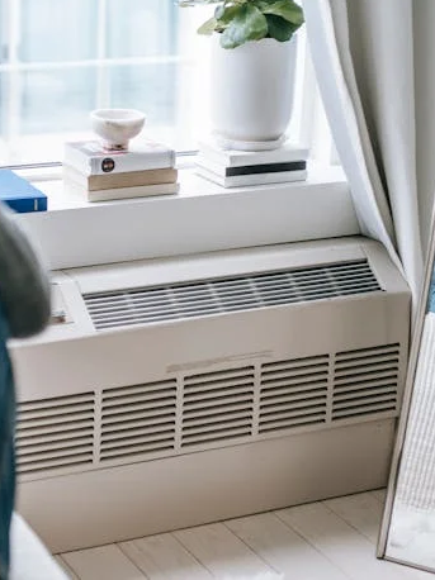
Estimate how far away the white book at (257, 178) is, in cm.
270.8
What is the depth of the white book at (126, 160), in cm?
256.1
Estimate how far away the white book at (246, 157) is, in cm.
270.1
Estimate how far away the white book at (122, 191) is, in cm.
258.6
